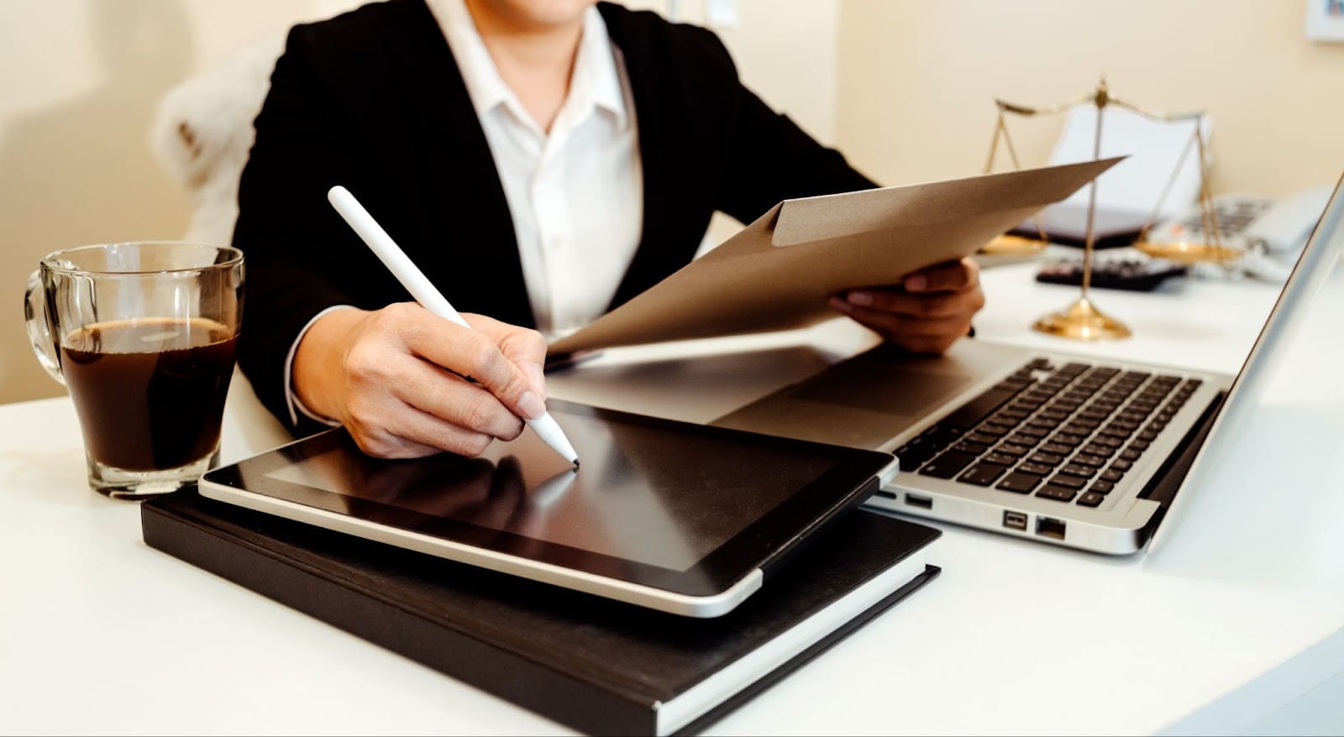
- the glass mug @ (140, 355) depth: 71.9 centimeters
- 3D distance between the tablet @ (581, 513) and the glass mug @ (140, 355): 20.8 centimeters
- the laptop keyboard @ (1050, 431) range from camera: 78.9 centimeters
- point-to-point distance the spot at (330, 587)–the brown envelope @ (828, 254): 28.1 centimeters
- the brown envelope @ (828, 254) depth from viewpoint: 78.5 centimeters
